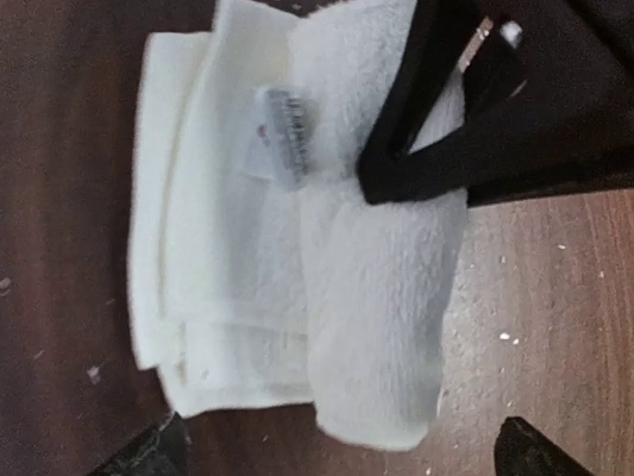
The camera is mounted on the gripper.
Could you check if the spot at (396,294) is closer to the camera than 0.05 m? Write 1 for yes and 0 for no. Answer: 0
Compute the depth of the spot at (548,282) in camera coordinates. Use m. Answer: about 0.159 m
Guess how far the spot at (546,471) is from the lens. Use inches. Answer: about 2.5 in
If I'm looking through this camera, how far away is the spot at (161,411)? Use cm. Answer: about 12.6 cm
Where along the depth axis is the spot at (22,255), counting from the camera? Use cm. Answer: about 12.0 cm
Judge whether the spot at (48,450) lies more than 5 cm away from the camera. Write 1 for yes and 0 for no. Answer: 1
